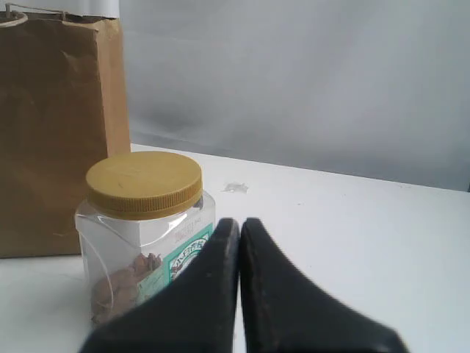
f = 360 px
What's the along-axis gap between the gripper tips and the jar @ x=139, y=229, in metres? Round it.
0.14 m
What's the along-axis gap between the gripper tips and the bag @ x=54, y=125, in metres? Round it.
0.27 m
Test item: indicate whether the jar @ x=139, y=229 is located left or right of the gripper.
Left
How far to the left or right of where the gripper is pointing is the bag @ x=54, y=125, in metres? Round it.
Left: 0.19 m
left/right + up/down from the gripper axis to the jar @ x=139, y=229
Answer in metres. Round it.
Left: 0.07 m and down: 0.07 m
